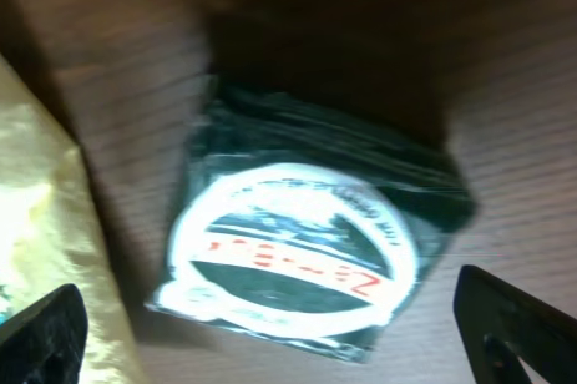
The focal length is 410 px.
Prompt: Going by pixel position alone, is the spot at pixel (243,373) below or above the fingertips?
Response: below

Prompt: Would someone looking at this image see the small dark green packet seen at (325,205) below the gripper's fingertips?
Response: no

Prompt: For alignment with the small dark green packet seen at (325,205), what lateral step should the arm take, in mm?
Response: 14 right

